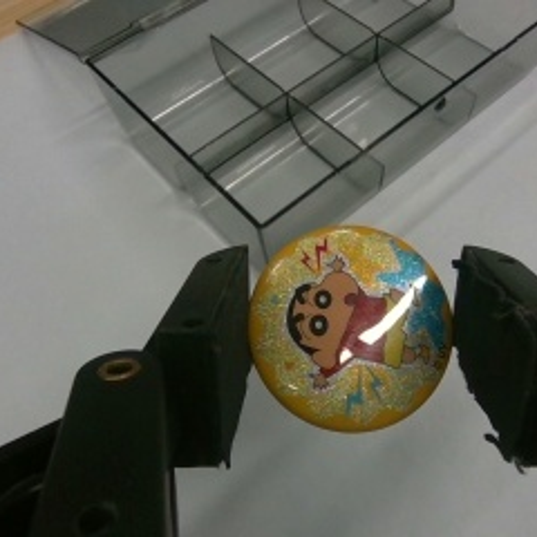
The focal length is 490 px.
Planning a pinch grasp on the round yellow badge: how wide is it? 3.8cm
